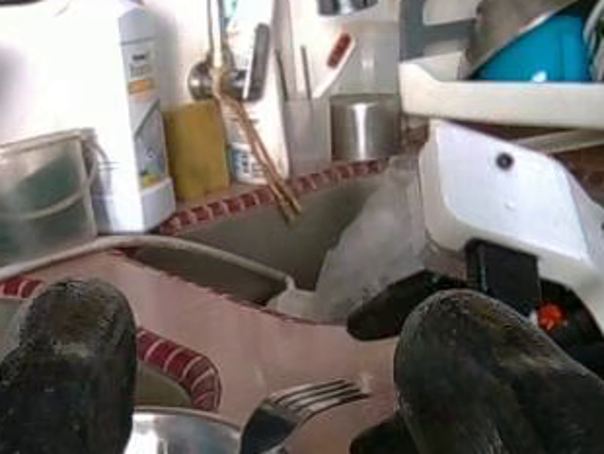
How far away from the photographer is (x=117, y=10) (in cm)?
63.6

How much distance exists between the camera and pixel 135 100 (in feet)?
2.148

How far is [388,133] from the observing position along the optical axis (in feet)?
2.965

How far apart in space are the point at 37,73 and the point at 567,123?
0.498 meters

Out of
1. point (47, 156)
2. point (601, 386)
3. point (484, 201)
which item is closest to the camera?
point (601, 386)

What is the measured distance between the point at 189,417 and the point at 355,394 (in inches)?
2.80

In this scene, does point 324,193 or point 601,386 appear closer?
point 601,386

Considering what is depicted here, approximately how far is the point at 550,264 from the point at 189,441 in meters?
0.153

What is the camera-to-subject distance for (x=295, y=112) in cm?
84.1

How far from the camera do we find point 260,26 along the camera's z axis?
75.9 centimetres

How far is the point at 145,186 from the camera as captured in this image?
672 millimetres

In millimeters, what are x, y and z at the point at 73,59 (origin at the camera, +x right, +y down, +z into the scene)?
(-193, -141, 647)

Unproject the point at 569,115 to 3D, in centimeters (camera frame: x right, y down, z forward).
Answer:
(25.0, -10.4, 77.8)

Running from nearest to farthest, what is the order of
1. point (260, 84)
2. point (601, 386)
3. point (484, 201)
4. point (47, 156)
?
point (601, 386)
point (484, 201)
point (47, 156)
point (260, 84)

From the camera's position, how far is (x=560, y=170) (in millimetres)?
277

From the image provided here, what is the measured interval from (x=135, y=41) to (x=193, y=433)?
42.8 centimetres

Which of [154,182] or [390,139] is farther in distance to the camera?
[390,139]

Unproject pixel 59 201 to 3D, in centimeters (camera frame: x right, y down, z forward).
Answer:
(-19.1, -2.0, 59.9)

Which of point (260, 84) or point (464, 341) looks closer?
point (464, 341)

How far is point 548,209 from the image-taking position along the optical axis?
261mm

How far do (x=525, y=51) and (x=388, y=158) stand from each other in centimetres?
17.9

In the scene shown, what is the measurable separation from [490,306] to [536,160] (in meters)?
0.188

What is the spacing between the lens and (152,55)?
26.81 inches
